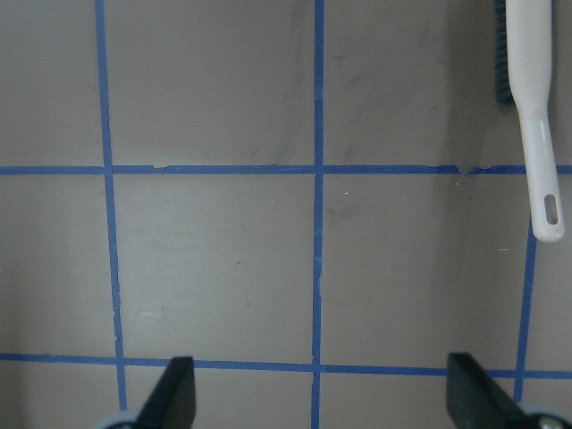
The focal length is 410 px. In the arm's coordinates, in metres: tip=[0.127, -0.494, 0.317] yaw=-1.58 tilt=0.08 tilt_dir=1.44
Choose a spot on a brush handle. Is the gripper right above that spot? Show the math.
Brush handle: pixel (529, 17)
Spot straight below the gripper: (320, 241)
Gap right in the picture ≈ 0.194 m
Gap up in the picture ≈ 0.217 m
Picture right, in the arm's axes = (cos(yaw), sin(yaw)) = (cos(-1.58), sin(-1.58)) = (-0.009, -1.000)
Picture up, in the arm's axes = (-sin(yaw), cos(yaw)) = (1.000, -0.009)
Move = gap right · picture right + gap up · picture up = 0.194 · (-0.009, -1.000) + 0.217 · (1.000, -0.009) = (0.215, -0.196) m
Goal = tip + move = (0.127, -0.494) + (0.215, -0.196) = (0.342, -0.690) m
Length of the move = √(0.215² + (-0.196)²) = 0.291 m
Lined up (within 0.02 m)? 0.291 ≥ 0.02, so no
